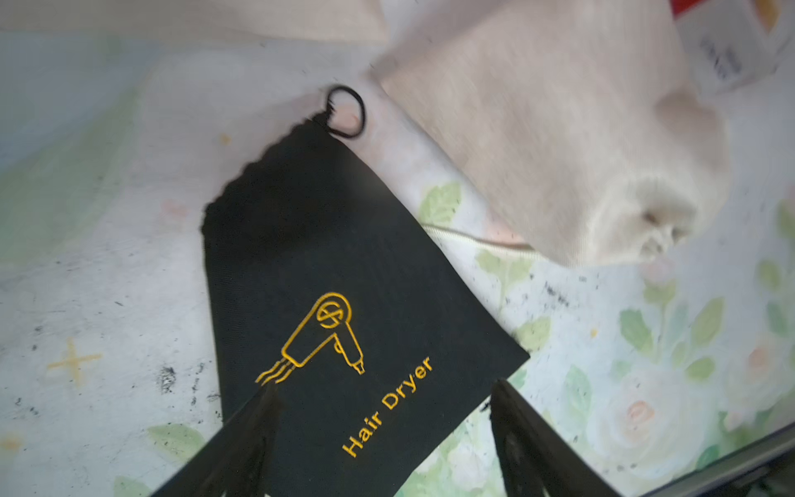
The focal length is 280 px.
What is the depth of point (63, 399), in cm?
19.1
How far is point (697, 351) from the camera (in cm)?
28.1
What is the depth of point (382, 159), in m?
0.222
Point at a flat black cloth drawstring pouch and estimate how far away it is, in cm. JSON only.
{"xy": [327, 267], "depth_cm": 20.8}
